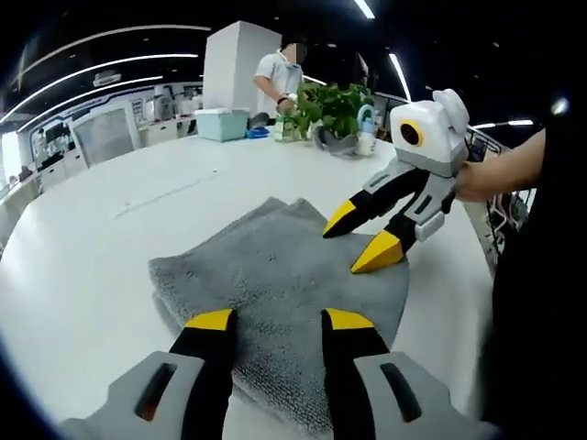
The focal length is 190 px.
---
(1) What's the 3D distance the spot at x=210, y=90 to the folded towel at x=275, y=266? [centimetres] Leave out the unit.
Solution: 394
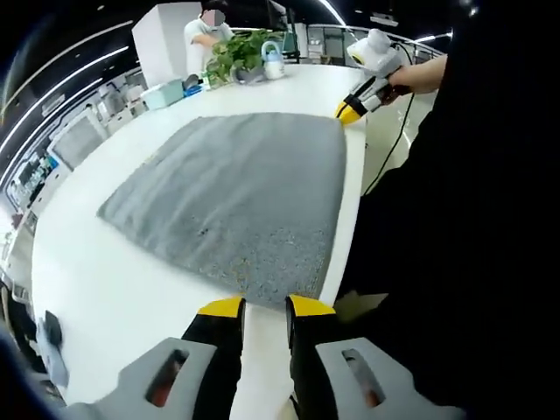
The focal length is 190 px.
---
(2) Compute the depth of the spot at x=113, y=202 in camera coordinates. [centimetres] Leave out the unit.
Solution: 23
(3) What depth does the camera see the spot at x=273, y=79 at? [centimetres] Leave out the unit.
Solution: 72
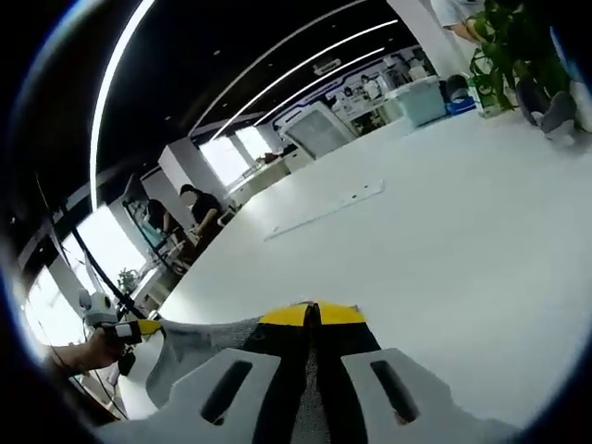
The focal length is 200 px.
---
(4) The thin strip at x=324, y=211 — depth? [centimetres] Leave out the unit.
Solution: 39
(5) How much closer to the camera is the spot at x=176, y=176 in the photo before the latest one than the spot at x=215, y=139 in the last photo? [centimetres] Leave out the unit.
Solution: 455
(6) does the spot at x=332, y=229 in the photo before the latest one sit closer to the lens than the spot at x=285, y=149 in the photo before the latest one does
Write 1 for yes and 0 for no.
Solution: 1
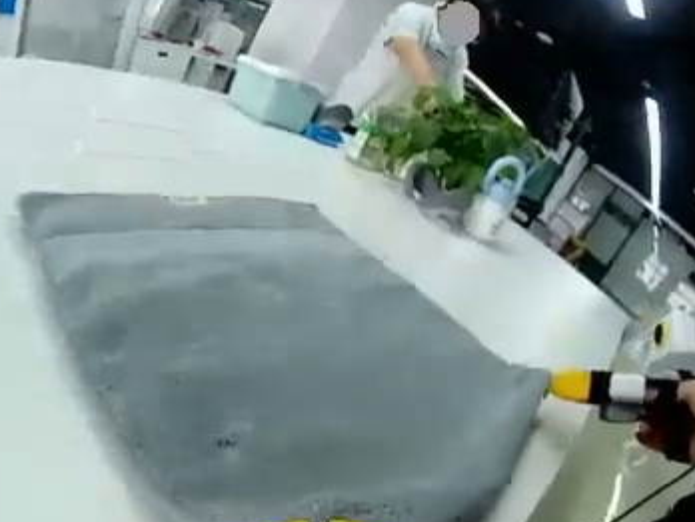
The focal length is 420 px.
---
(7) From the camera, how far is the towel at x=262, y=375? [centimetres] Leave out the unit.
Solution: 22
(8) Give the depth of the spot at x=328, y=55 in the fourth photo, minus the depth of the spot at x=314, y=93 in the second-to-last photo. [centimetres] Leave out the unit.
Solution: -167
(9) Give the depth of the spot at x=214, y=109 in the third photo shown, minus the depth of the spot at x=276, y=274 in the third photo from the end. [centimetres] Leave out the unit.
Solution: 356
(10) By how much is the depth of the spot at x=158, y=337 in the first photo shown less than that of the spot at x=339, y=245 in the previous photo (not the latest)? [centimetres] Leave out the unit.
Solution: 16
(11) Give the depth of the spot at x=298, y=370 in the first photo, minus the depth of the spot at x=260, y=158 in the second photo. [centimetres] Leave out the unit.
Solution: -15
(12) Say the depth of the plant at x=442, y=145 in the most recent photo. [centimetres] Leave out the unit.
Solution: 92
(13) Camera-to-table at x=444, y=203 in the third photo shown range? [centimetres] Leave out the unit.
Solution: 20
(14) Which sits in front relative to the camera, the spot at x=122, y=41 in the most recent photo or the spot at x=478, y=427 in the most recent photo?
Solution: spot at x=478, y=427 in the most recent photo
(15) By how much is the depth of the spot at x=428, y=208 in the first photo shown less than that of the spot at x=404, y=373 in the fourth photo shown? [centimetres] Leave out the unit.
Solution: 15
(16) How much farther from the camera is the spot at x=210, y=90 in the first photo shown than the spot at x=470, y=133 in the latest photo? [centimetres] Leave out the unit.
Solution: 194
